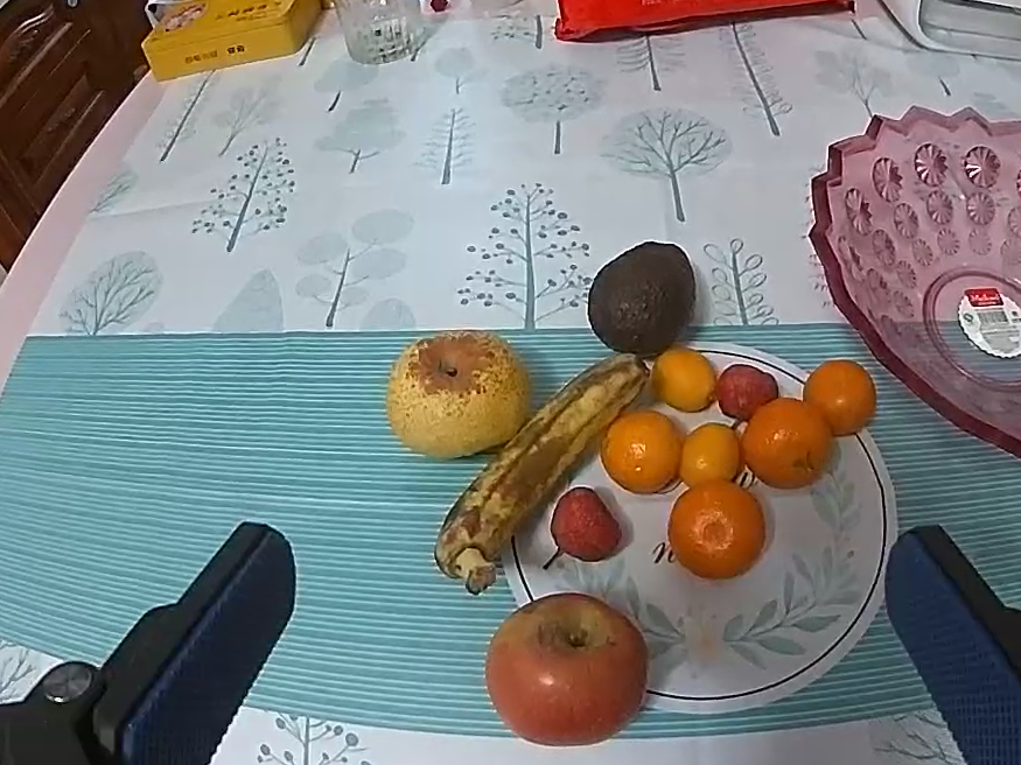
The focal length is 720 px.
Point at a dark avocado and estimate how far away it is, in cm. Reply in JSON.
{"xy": [642, 295], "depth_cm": 37.2}
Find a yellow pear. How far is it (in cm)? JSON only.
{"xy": [455, 394], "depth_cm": 33.1}
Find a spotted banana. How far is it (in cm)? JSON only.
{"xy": [535, 462], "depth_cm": 33.8}
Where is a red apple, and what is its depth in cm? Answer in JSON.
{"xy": [566, 666], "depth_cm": 25.9}
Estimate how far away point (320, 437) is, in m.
0.384
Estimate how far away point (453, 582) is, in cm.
33.3
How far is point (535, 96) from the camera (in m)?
0.568
